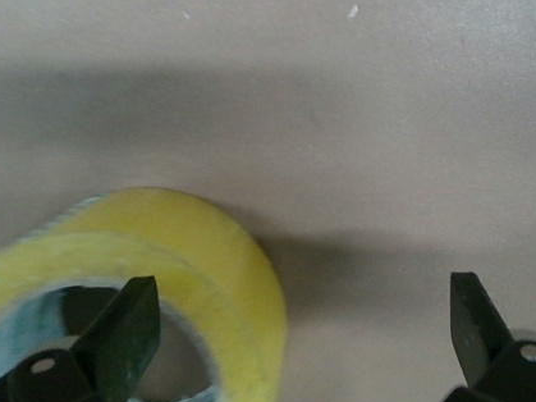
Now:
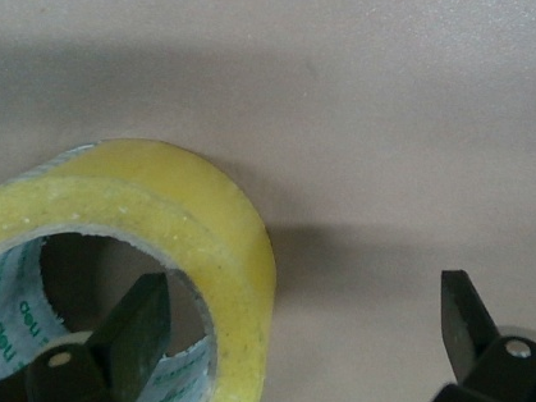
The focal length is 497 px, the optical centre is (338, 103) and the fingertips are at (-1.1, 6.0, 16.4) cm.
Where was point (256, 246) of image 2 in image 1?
[258, 284]
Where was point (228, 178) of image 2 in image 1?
[230, 218]
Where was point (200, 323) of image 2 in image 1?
[202, 367]
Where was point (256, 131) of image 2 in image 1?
[260, 176]
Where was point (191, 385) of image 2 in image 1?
out of view
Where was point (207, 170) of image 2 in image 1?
[208, 214]
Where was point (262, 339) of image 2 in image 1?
[268, 377]
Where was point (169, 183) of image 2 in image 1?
[167, 231]
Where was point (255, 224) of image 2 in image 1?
[256, 262]
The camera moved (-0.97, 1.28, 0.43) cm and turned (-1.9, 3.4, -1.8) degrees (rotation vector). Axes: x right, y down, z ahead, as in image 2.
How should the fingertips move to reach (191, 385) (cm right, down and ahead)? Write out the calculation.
In image 1: out of view, so can't triangulate
Depth: about 16.2 cm
Right of the camera: about -4.9 cm
Down from the camera: about 9.3 cm
Offset = (right, down, depth) - fingertips = (-4.9, 9.3, 16.2) - (-1.1, 6.0, 16.4) = (-3.8, 3.3, -0.2) cm
Is that point where the fingertips would close? no
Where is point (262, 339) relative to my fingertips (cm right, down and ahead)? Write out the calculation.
In image 1: (268, 377)
Lens distortion: small
Without the rotation = (268, 377) rotated by (1.9, -3.4, 1.8) degrees = (231, 356)
Disparity in x = 231 - 262 = -31 px
Pixels from centre = 231 - 338 = -107 px
Depth = (focal length * move right - pixels from centre * move ahead) / disparity = (497 * (-0.97) - (-107) * 0.43) / (-31) = (-482.09 - (-46.01)) / (-31) = -436.08 / (-31) = 14.1 cm
Right of the camera = (x - centre x) * depth / focal length = (262 - 338) * 14.1 / 497 = -2.2 cm
Down from the camera = (y - centre y) * depth / focal length = (339 - 103) * 14.1 / 497 = 6.7 cm
Offset = (right, down, depth) - fingertips = (-2.2, 6.7, 14.1) - (-1.1, 6.0, 16.4) = (-1.1, 0.7, -2.3) cm
Is that point where the fingertips would close? yes
